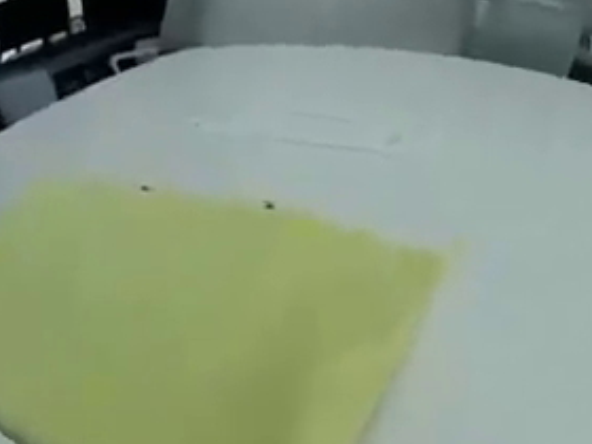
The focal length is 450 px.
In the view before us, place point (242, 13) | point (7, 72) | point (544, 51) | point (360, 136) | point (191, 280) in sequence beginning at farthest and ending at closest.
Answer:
point (242, 13) → point (7, 72) → point (544, 51) → point (360, 136) → point (191, 280)

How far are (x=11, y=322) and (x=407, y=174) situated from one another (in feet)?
1.084

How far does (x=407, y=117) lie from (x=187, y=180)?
0.274m

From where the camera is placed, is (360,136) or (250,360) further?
(360,136)

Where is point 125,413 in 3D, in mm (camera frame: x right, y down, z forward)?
(-81, 87, 185)

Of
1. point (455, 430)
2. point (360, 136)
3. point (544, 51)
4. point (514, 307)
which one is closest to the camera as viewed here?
point (455, 430)

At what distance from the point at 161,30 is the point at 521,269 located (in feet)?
7.992

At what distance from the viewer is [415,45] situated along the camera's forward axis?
2451 mm

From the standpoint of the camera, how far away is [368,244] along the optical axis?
0.287 m

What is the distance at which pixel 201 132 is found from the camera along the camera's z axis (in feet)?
1.676

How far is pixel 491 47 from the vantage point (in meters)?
1.647

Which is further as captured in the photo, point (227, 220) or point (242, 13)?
point (242, 13)

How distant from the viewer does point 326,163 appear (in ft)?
1.336

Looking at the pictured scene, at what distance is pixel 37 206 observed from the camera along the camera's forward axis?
1.250 ft

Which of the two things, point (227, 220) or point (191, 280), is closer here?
point (191, 280)

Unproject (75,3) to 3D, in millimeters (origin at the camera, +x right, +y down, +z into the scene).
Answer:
(-2114, -2205, 3594)

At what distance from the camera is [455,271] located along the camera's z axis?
0.265 metres

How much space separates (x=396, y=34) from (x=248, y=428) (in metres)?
2.662

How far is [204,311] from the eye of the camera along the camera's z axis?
23.9cm

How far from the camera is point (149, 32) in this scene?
2402 mm

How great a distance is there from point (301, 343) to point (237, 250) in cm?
9.4

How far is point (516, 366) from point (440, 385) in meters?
0.044

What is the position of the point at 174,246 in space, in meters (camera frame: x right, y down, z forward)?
(-0.083, 0.015, 0.298)
